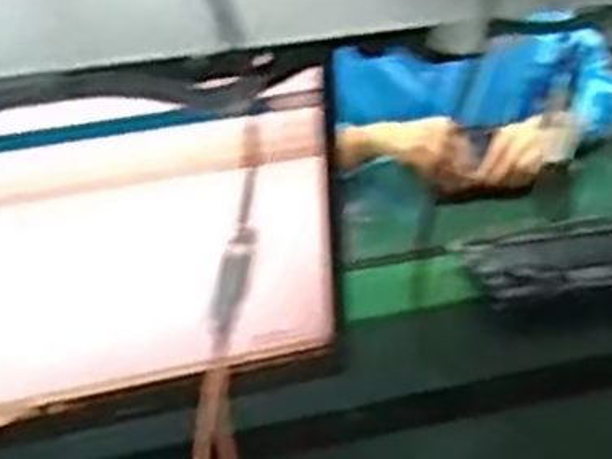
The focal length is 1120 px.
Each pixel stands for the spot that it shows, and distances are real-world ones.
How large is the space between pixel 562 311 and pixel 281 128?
471 millimetres

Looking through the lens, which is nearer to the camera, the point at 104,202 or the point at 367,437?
the point at 104,202

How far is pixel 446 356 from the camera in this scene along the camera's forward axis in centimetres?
104.6

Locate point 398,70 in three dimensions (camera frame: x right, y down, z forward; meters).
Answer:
(0.139, -0.240, 1.693)

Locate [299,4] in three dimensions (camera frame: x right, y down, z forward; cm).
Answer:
(-0.3, -9.7, 48.8)

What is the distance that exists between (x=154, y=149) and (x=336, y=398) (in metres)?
0.28

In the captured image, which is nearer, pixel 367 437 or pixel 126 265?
pixel 126 265

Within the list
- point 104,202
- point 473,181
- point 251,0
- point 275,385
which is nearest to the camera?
point 251,0

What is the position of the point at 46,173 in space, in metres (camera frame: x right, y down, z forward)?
(-0.189, -0.040, 0.822)

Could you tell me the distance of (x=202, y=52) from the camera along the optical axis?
0.49 m

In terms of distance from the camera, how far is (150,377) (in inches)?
35.22

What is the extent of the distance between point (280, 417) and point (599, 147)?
806 millimetres

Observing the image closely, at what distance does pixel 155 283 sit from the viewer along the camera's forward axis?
877 mm

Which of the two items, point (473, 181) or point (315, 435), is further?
point (473, 181)

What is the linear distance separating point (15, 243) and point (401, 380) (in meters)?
0.36

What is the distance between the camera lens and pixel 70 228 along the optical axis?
845 mm

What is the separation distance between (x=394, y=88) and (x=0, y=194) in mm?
978

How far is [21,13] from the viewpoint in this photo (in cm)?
47.9

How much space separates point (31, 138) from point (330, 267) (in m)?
0.25

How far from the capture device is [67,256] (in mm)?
850

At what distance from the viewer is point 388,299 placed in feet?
4.11

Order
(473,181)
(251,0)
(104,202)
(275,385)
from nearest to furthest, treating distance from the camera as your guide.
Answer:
(251,0)
(104,202)
(275,385)
(473,181)

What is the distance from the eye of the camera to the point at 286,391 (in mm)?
953
